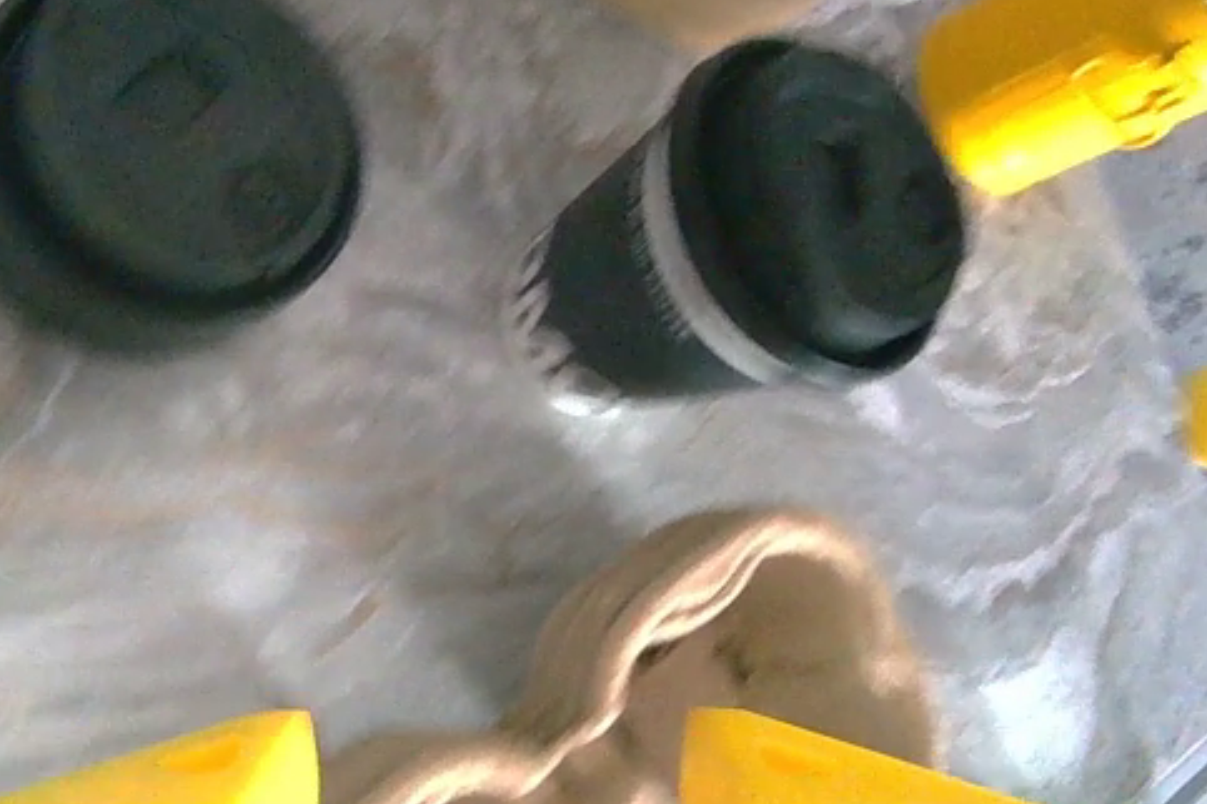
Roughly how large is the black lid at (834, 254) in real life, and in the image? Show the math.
Physical size ≈ 7.6 cm
Edges: (793, 42), (857, 369)
Size in the image = √((857 - 793)² + (369 - 42)²) = 333 px
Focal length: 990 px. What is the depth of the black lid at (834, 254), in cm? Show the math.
Depth = focal length × physical size / size in the image = 990 × 7.6 / 333 = 22.6 cm
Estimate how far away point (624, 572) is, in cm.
25.3
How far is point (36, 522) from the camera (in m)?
0.243
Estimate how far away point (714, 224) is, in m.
0.223
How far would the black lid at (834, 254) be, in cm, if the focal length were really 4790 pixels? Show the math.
Depth = focal length × physical size / size in the image = 4790 × 7.6 / 333 = 109.3 cm
